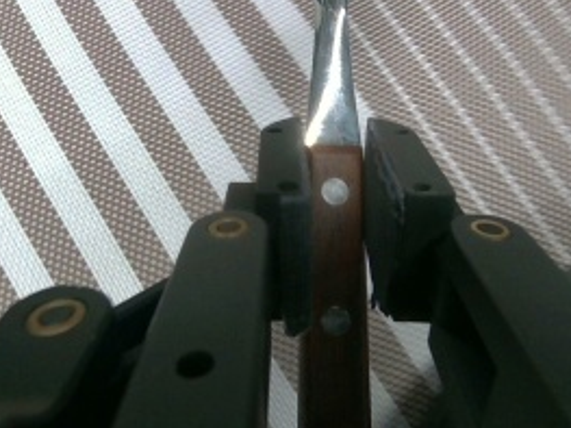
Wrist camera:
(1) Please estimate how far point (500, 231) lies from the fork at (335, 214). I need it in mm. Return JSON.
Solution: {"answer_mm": 33}
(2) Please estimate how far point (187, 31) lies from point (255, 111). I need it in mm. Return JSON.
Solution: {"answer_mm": 36}
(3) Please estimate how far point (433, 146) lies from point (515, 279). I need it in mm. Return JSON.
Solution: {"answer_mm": 88}
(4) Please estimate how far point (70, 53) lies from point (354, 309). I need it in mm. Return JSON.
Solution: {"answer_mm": 123}
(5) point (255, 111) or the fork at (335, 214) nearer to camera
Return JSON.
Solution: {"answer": "fork at (335, 214)"}
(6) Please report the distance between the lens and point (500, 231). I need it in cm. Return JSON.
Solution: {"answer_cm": 7.9}
